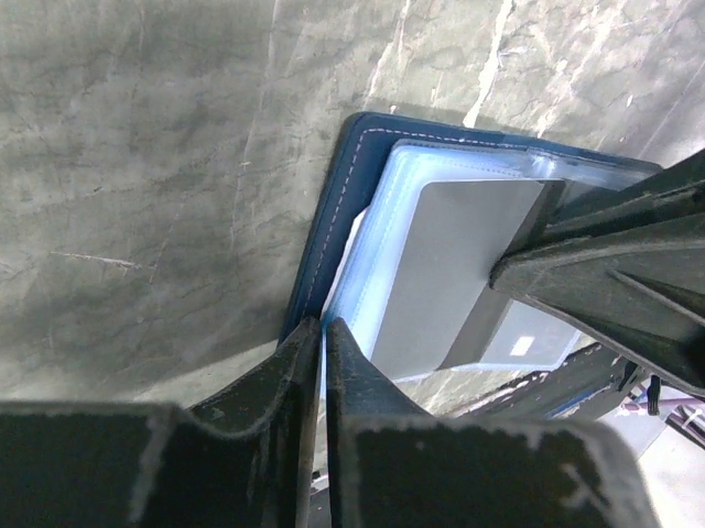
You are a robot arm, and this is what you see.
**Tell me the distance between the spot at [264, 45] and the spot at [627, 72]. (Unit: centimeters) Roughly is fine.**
14 centimeters

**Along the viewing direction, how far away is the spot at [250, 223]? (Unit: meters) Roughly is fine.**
0.12 meters

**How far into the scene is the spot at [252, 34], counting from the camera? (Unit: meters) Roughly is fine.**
0.10 meters

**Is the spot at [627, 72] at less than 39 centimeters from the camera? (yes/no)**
Yes

